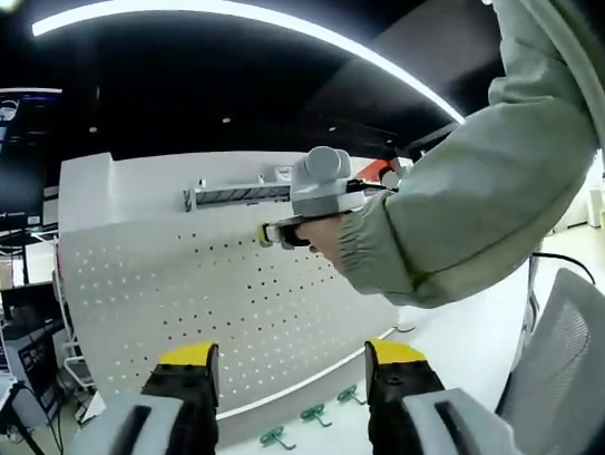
1. Depth-wise, the pale green sleeve at pixel (464, 206) or the spot at pixel (472, 322): which comes first?
The pale green sleeve at pixel (464, 206) is closer to the camera.
2. what is distance between the spot at pixel (459, 103) and the pale green sleeve at pixel (464, 206)
Give it in centimeters.
~478.8 cm
3. what is distance of the spot at pixel (382, 230) to the camera
Give it in centimeters.
19.7 cm or so.
4. What's the length of the vector from the plate at pixel (207, 307) to the spot at pixel (105, 305)? Give it in centimeters.
My estimate is 17.4 cm.
